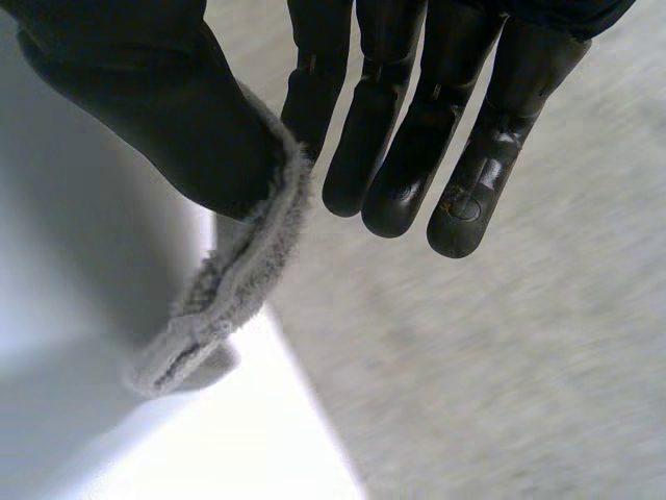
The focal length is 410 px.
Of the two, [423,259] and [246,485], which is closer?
[246,485]

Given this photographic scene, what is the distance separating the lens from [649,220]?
487mm

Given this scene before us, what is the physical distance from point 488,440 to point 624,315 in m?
0.233

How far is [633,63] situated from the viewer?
489mm

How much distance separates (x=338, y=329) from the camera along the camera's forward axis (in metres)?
0.592

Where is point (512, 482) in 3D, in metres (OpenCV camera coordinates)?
(0.241, 0.311, 0.534)

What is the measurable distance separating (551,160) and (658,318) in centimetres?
22.7

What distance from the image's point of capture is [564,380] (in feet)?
1.692

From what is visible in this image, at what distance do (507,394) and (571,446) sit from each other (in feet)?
0.318

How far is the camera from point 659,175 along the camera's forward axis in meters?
0.484

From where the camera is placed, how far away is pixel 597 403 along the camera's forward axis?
50.6 cm

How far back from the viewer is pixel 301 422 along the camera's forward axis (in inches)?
21.23

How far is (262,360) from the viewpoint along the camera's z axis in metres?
0.537

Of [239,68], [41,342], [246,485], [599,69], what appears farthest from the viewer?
[239,68]

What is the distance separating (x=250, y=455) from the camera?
0.417m

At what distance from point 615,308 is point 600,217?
0.373 ft

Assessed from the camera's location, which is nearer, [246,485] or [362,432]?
[246,485]

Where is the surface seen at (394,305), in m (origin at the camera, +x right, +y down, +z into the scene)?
(0.091, 0.082, 0.571)

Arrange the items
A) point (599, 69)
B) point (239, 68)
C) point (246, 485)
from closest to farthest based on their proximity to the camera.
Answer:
point (246, 485), point (599, 69), point (239, 68)

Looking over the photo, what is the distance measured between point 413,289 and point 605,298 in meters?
0.233

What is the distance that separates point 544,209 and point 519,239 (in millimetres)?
47

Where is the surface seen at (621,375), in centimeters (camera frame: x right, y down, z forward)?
(35.9, 15.8, 49.8)
